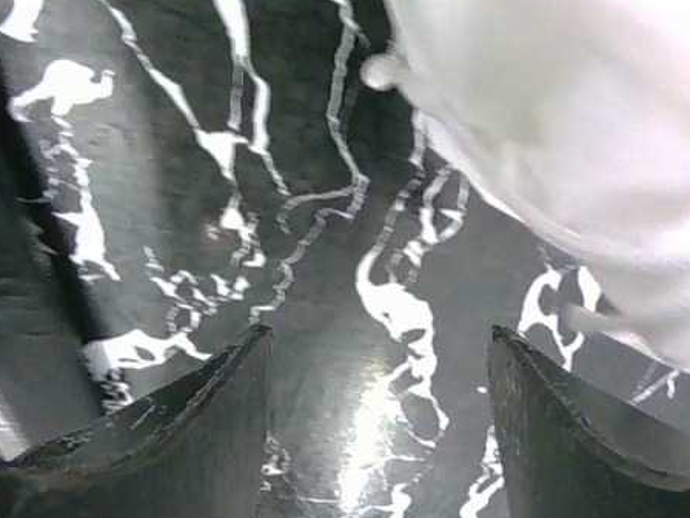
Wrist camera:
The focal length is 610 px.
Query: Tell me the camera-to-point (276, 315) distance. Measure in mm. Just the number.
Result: 179
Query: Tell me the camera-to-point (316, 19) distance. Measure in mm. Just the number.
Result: 134
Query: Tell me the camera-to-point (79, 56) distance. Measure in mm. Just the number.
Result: 134
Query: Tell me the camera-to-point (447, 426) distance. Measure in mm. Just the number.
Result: 217
